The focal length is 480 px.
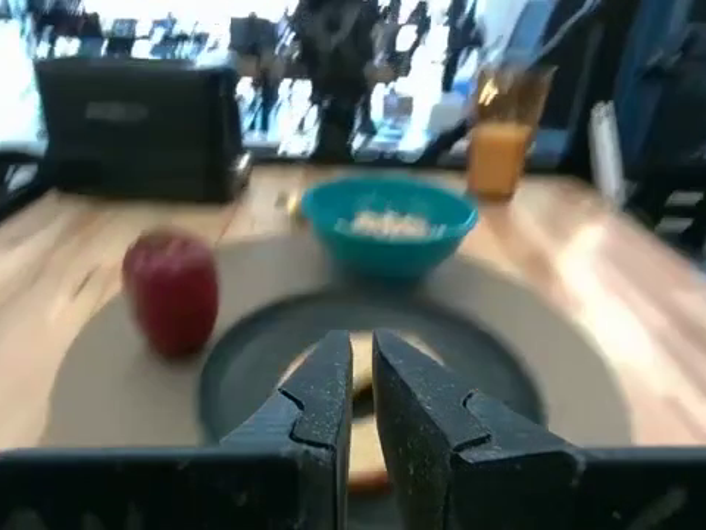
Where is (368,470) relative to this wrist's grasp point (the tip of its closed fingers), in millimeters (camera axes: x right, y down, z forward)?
(5, 79, 120)

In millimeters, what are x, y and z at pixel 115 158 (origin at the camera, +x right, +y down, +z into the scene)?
(-279, -125, 538)

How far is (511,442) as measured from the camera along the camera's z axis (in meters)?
0.06

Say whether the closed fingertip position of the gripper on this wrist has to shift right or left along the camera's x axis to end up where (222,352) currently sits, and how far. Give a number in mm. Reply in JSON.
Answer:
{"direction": "left", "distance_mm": 84}

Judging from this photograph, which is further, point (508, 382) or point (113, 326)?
point (113, 326)

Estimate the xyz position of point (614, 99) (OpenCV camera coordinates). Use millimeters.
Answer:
(369, -235, 703)

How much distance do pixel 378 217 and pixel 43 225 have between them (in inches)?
14.26

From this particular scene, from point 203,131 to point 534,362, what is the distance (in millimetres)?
411

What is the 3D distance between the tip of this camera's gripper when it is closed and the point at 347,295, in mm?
251

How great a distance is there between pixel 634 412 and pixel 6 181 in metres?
0.71

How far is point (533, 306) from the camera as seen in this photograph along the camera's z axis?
0.41 m

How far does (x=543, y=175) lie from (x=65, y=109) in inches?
25.96

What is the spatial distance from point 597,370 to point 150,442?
0.30 m

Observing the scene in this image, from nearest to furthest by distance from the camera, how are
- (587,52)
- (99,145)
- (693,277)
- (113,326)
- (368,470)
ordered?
(368,470) < (113,326) < (693,277) < (99,145) < (587,52)

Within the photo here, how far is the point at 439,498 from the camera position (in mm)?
64

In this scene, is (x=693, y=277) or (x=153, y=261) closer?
(x=153, y=261)

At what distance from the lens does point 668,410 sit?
1.041 feet

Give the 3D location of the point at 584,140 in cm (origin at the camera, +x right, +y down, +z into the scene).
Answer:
(34.1, -18.4, 72.9)

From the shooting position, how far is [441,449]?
6.3 centimetres

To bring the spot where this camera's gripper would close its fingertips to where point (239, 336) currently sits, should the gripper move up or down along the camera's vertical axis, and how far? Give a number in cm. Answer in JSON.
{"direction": "down", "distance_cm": 2.7}

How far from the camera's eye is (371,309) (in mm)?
355

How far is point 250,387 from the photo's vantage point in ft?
0.93

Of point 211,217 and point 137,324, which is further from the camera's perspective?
point 211,217

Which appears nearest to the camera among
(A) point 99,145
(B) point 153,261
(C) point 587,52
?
(B) point 153,261

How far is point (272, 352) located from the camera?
31.3 cm

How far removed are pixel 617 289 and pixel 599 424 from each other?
0.636 feet

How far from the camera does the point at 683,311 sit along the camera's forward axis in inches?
16.75
